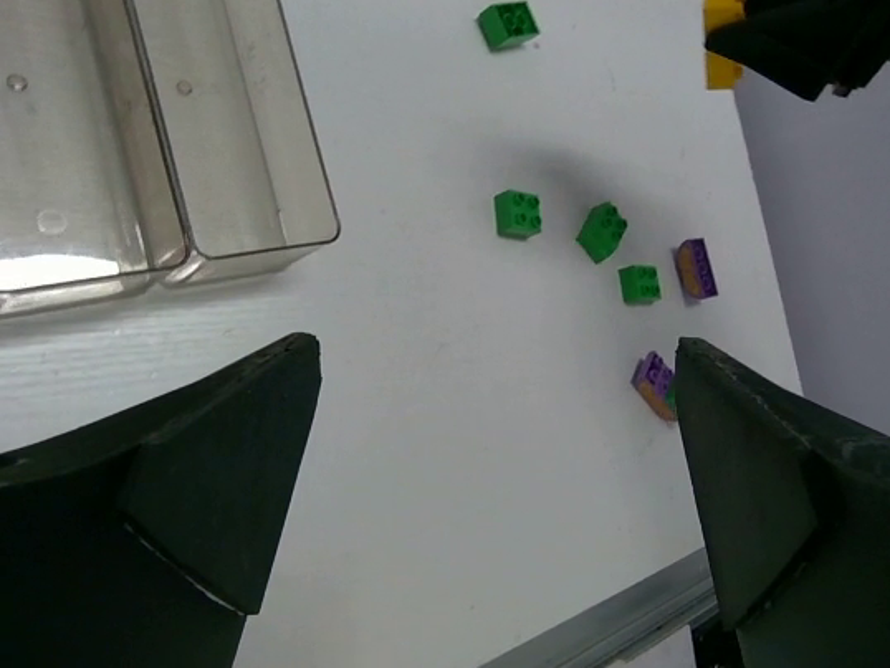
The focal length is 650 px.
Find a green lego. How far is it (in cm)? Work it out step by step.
Pixel: (505, 23)
Endpoints: (498, 4), (517, 45)
Size in pixels = √((517 - 498)² + (45 - 4)²) = 45 px
Physical size ≈ 3.8 cm
Distance from the camera = focal length · physical size / size in pixels = 650 · 3.8 / 45 = 54.9 cm
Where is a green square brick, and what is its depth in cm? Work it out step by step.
Pixel: (604, 229)
Endpoints: (589, 257), (614, 207)
Size in pixels = √((614 - 589)² + (257 - 207)²) = 56 px
Physical size ≈ 5.2 cm
Distance from the camera = focal length · physical size / size in pixels = 650 · 5.2 / 56 = 60.4 cm
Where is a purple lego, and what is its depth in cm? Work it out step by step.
Pixel: (692, 258)
Endpoints: (686, 240), (702, 298)
Size in pixels = √((702 - 686)² + (298 - 240)²) = 60 px
Physical size ≈ 6.1 cm
Distance from the camera = focal length · physical size / size in pixels = 650 · 6.1 / 60 = 66.1 cm
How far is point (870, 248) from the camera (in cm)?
81.3
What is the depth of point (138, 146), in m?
0.347
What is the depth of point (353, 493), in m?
0.386
